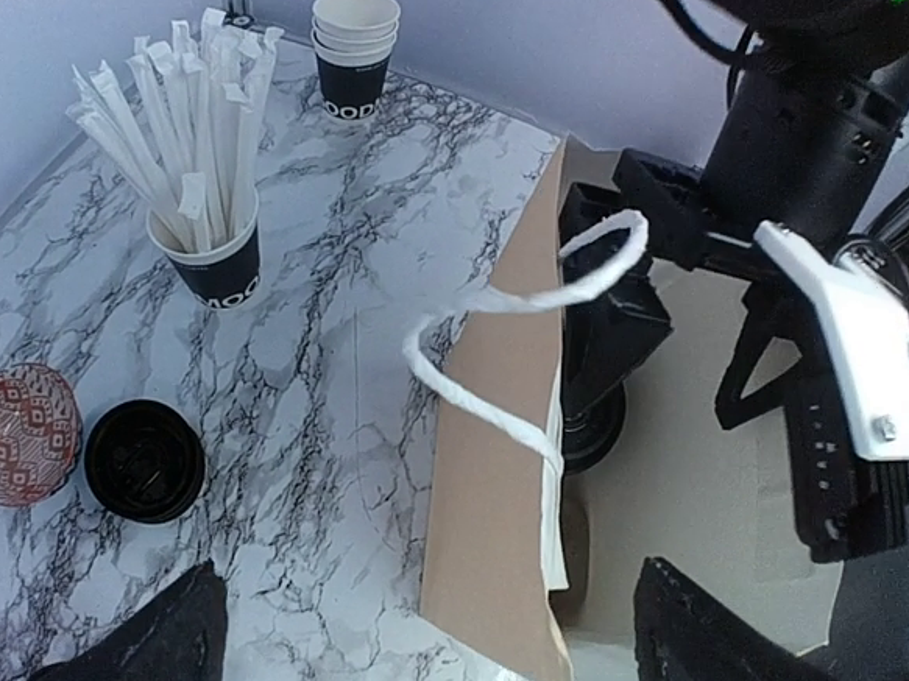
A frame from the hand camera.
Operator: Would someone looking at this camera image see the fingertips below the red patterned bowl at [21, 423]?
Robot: Yes.
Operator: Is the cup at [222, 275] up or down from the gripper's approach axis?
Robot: Down.
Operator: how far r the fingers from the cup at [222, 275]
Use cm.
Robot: ~34.2 centimeters.
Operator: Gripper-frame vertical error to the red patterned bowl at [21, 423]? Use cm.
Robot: Down: 13.8 centimeters.
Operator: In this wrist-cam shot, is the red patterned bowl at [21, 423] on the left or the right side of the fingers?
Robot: Left.
